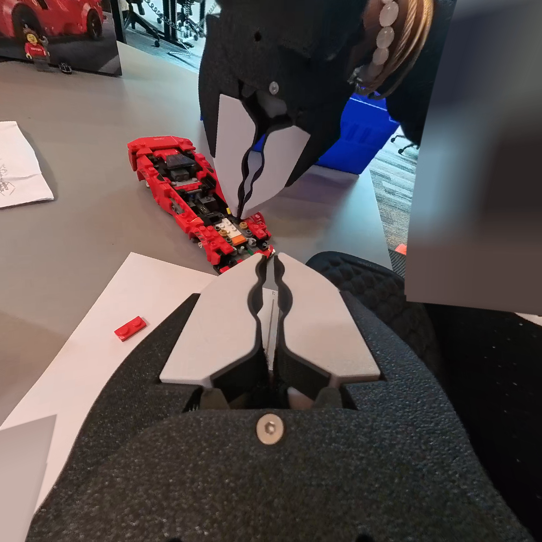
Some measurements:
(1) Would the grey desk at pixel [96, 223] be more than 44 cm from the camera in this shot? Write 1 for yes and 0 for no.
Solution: 0
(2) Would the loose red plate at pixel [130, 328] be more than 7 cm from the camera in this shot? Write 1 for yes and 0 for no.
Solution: 1
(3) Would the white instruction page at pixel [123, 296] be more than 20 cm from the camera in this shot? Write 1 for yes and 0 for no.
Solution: 0
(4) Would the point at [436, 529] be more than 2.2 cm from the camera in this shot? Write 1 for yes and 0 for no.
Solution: 1
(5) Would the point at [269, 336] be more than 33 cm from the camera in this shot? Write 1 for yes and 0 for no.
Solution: 0
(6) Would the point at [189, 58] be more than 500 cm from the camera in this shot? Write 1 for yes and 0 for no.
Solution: 0
